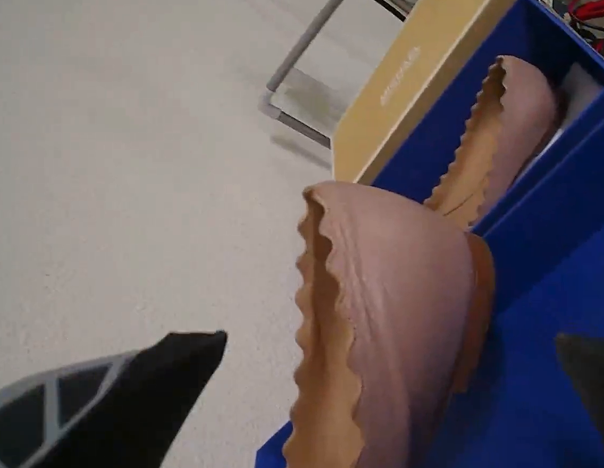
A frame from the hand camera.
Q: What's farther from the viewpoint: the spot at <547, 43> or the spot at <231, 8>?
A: the spot at <231, 8>
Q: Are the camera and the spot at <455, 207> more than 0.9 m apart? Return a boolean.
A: false
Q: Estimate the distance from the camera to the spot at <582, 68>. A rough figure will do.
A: around 0.39 m
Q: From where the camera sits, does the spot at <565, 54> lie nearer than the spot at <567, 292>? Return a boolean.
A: false
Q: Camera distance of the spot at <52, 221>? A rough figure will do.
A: around 0.43 m
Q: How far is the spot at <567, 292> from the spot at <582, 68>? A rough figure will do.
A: around 0.28 m
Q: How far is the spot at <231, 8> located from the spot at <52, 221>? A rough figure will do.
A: around 0.61 m
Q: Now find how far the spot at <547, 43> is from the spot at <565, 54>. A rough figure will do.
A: around 0.02 m
